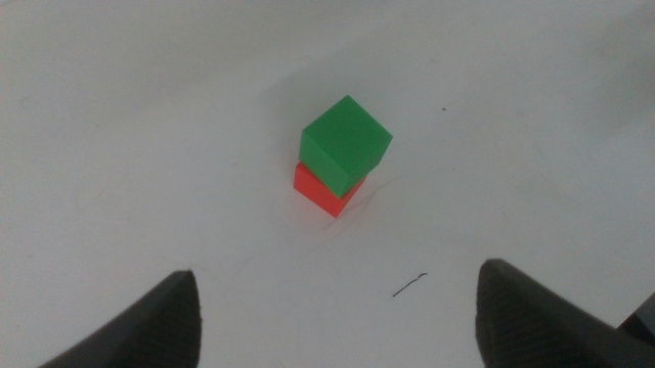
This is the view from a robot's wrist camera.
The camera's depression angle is 64 deg.
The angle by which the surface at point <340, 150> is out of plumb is 83 deg.
